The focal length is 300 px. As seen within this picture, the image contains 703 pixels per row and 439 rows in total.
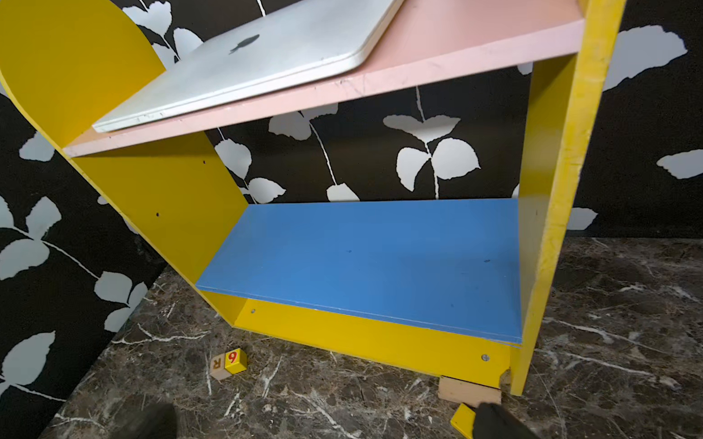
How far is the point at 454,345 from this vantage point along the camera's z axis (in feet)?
1.513

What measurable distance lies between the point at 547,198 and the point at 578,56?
8.5cm

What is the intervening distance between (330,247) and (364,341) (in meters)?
0.160

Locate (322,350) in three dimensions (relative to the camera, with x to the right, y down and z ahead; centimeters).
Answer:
(-5.3, 21.6, 51.8)

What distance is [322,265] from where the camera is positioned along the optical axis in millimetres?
462

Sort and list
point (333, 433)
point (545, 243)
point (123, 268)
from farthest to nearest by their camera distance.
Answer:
point (123, 268), point (333, 433), point (545, 243)

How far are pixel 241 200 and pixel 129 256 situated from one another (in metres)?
0.402

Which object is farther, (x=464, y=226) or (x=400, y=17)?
(x=464, y=226)

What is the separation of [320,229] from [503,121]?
321mm

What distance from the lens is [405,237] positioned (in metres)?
0.457

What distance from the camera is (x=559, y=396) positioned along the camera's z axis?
15.64 inches

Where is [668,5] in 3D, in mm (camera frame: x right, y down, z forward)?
(332, -209, 375)

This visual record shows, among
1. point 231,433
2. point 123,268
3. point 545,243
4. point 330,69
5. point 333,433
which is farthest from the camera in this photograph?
point 123,268

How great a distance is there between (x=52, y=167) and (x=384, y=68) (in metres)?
0.801

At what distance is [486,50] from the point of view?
165 mm

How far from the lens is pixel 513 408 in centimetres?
39.9

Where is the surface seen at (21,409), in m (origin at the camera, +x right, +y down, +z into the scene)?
(-0.679, 0.364, 0.530)

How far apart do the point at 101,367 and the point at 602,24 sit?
908mm

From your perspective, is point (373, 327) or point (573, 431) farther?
point (373, 327)

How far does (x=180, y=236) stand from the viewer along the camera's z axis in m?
0.481

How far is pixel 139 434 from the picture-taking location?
0.225 feet

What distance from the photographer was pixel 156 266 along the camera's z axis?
2.653 feet

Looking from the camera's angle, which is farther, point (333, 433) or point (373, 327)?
point (373, 327)
